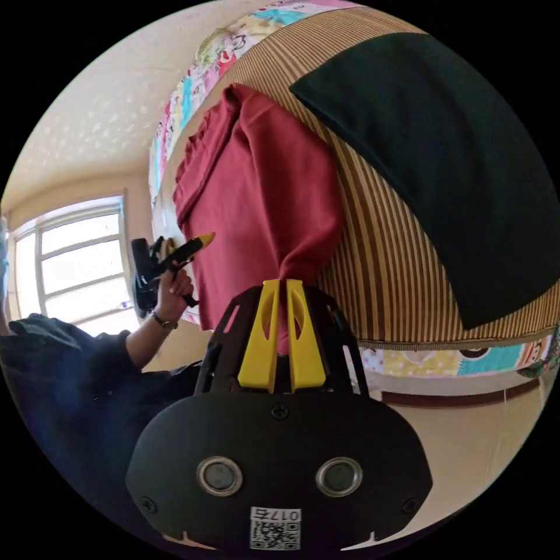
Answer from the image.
Prompt: How far is the striped mat @ 379,256 from where the picture was taken, in centimetres? No need to be exact. Say it as you would aloud.
Response: Fifteen centimetres

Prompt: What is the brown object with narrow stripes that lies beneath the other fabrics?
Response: It is a striped cloth or mat spread out as a covering.

Prompt: Point 398,352 from the striped mat @ 379,256, distance, in centimetres? No need to be exact. Say it as you would aloud.
Response: Twelve centimetres

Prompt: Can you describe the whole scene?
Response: A gripper with yellow fingers is held over a dark red piece of fabric, which lies on a brown striped cloth beside a dark piece of fabric. A person in dark clothing is holding another device with a yellow tip on the left. Behind them is a bright window in a light-coloured room.

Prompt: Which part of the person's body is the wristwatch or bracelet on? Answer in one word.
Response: Wrist

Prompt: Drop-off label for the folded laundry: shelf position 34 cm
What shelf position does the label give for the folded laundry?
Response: 34 cm

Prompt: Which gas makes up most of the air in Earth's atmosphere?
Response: Nitrogen makes up most of the air in Earth's atmosphere.

